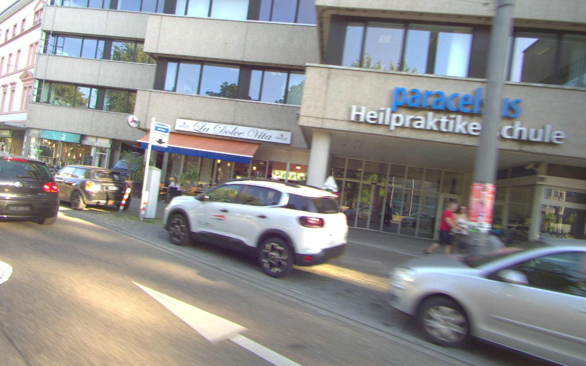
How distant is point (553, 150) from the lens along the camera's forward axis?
8979 mm

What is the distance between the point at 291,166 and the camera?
698 inches

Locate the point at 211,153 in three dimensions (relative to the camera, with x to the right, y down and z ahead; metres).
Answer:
(-3.90, -1.72, 14.27)

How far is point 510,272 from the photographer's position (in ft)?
10.9

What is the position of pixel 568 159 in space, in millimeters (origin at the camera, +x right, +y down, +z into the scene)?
(8506, -964, 9349)

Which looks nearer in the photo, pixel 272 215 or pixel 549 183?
pixel 272 215

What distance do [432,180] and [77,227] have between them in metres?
17.7

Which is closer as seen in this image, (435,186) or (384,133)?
(384,133)

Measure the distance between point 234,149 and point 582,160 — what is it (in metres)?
13.0

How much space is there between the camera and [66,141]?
24.1 metres

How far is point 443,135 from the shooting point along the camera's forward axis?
9.39 meters

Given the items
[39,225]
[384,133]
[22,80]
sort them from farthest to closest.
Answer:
[22,80] > [384,133] > [39,225]

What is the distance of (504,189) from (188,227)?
14.4 m

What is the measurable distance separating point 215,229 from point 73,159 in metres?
28.6

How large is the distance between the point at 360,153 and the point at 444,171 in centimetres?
486

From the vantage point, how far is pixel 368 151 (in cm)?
1272

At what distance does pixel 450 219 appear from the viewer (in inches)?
338

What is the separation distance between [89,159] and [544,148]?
2846 centimetres

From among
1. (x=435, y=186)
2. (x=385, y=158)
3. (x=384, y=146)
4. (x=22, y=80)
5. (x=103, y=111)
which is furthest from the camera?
(x=22, y=80)

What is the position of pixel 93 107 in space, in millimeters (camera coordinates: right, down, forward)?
(-18963, -7635, 28447)

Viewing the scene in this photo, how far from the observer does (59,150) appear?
26.6 metres

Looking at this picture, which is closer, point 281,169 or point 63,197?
point 63,197

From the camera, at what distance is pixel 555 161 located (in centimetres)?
977
